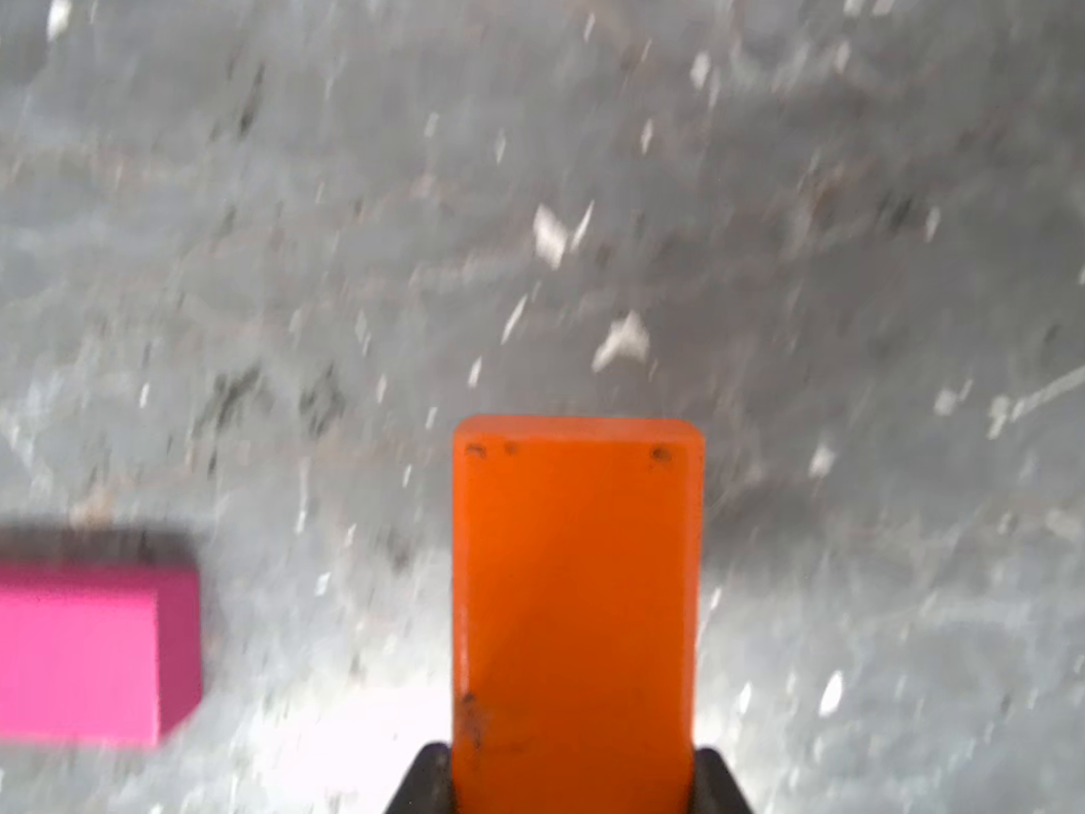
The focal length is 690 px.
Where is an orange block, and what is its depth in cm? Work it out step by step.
Position in the image: (574, 492)
Opposite edges: (455, 680), (693, 687)
Size in the image = sqrt((693 - 455)^2 + (687 - 680)^2) = 238 px
Real size ≈ 2.8 cm
Distance = focal length * real size / size in the image = 690 * 2.8 / 238 = 8.1 cm
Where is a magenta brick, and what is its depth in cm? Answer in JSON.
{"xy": [59, 654], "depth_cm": 13.6}
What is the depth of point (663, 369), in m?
0.141
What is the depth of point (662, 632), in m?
0.082
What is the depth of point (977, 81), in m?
0.134
